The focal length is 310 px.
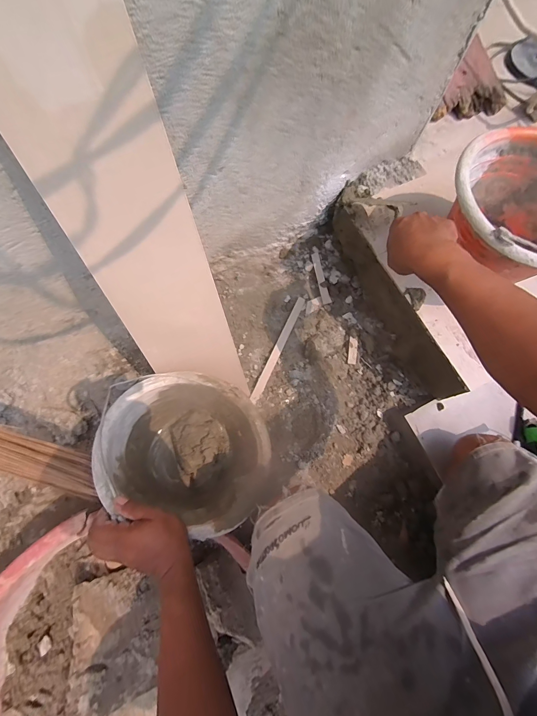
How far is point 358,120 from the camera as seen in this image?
514 millimetres

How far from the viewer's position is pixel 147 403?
1.705ft

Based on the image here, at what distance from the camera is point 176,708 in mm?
284

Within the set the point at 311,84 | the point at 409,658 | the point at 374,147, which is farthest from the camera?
the point at 374,147

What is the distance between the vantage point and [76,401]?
647 mm

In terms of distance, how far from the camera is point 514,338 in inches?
12.50

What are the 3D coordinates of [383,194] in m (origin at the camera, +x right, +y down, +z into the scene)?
(0.237, -0.338, 0.634)

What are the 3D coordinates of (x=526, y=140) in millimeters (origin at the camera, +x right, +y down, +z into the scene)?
(401, -337, 476)

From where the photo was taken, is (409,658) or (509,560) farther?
(509,560)

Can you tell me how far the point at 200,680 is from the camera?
0.996 ft

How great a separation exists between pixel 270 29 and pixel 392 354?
1.820 ft

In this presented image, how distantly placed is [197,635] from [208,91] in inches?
24.84

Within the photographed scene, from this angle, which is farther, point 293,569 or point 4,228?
point 4,228

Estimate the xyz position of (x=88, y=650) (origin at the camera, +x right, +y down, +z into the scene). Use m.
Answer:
(-0.234, 0.382, 0.400)

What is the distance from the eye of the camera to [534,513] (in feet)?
1.31

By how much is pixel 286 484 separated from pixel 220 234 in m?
0.52

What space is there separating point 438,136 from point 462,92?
90 mm

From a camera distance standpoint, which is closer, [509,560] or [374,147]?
[509,560]

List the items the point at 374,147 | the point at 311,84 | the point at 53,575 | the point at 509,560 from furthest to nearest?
the point at 374,147
the point at 53,575
the point at 311,84
the point at 509,560

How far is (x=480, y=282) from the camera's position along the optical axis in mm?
336

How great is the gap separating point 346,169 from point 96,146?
1.540 ft

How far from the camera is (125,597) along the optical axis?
44.6 cm

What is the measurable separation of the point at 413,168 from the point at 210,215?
0.45 m
